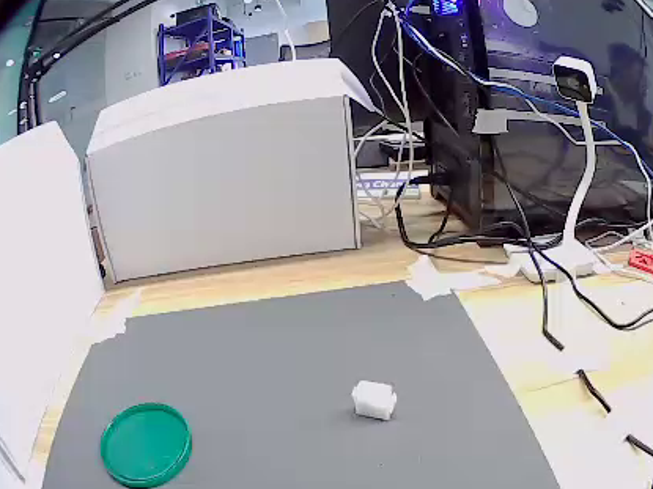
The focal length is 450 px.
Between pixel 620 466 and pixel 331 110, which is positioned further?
pixel 331 110

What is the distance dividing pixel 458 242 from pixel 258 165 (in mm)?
247

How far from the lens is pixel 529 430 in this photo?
25.0cm

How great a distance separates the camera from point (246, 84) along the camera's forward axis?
482 mm

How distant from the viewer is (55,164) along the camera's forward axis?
1.345 feet

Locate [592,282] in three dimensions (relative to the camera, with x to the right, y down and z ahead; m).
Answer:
(0.290, 0.033, 0.407)

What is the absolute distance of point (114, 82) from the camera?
148.14 inches

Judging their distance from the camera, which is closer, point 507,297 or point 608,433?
point 608,433

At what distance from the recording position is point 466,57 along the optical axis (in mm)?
442

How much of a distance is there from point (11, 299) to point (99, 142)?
252 mm

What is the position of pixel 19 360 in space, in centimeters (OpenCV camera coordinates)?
(-29.5, 9.4, 28.5)

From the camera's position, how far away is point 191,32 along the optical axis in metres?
3.733

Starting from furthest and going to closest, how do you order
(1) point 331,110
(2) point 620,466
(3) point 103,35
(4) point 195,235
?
(3) point 103,35
(4) point 195,235
(1) point 331,110
(2) point 620,466

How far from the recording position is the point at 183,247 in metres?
0.530

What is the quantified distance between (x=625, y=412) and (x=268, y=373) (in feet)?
0.961

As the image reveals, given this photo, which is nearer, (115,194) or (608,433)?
(608,433)

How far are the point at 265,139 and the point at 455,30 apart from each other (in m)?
0.267

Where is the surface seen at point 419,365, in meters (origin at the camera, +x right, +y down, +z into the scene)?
(0.072, 0.093, 0.334)

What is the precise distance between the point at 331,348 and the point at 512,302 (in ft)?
0.585

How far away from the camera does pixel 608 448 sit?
0.209 m

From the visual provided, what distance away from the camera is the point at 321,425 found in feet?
0.943

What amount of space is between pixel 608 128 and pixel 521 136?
5.96 inches

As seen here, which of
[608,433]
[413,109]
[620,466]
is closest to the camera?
[620,466]
